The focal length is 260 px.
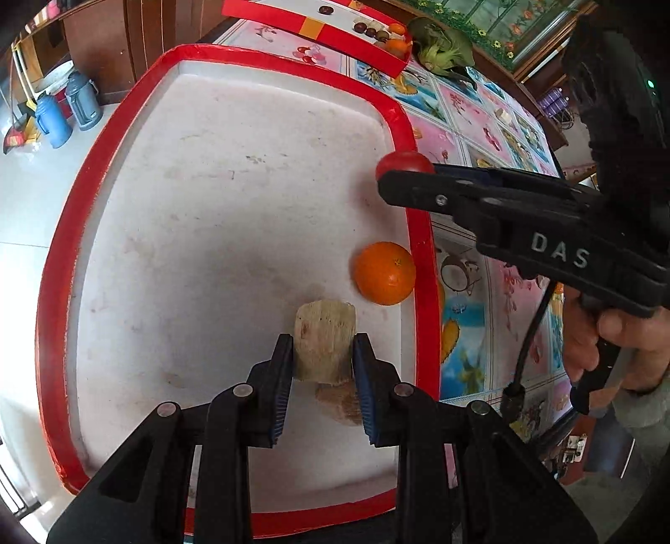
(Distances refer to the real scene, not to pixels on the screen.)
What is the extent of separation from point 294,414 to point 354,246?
4.06 inches

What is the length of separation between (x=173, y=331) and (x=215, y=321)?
0.02m

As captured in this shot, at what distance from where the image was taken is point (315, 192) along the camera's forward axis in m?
0.16

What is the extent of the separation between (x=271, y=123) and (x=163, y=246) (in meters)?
0.11

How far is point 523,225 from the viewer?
0.06 metres

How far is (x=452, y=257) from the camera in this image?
0.19 m

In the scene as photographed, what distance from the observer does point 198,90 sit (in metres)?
0.14

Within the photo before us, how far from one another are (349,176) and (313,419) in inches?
6.11

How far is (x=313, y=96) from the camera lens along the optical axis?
0.592ft

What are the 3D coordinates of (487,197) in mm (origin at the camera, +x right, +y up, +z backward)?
(60, 28, -76)

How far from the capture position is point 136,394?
0.09 metres

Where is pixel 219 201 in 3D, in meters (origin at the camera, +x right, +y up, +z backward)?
(-0.058, 0.041, -0.133)

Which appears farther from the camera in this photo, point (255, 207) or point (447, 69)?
point (447, 69)

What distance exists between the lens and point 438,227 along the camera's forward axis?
7.64 inches

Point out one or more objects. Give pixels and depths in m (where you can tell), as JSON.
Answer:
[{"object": "orange", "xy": [385, 272], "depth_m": 0.130}, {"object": "big red tray", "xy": [63, 234]}, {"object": "pale fruit chunk", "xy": [324, 339], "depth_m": 0.105}]

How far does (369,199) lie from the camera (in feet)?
0.56

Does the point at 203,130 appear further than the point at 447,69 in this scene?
No

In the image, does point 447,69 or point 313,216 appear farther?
point 447,69
